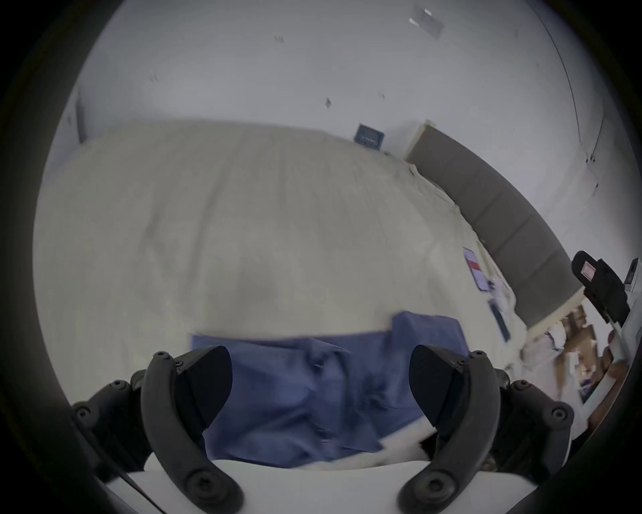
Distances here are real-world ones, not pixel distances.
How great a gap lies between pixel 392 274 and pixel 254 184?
359 mm

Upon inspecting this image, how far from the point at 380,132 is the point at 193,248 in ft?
3.843

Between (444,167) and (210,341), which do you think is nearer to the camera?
(210,341)

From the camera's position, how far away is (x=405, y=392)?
0.197m

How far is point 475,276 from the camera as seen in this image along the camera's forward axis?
46.7cm

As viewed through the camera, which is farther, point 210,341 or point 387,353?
point 387,353

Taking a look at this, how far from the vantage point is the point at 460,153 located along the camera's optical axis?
2.187ft

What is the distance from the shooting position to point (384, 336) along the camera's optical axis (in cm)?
26.6

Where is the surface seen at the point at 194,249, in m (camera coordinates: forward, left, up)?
(0.255, 0.200, 0.012)

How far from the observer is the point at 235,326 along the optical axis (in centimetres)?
21.5

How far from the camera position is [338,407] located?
6.99 inches

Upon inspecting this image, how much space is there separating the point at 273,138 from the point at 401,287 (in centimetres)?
69.0

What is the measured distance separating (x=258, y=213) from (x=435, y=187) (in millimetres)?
848

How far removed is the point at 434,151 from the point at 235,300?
1.137 m

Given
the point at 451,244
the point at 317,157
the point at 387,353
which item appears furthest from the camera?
the point at 317,157

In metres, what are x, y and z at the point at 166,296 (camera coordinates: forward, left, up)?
(0.198, 0.212, -0.054)

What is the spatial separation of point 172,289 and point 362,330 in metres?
0.285

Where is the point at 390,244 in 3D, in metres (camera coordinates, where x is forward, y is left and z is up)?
(0.419, -0.160, 0.030)

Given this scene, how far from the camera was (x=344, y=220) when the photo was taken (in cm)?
41.6

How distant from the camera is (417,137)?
0.934m

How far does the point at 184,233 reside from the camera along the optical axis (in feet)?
0.864

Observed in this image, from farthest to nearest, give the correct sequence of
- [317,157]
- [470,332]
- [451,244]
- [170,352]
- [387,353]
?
[317,157], [451,244], [470,332], [387,353], [170,352]

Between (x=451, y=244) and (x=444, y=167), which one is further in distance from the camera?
(x=444, y=167)
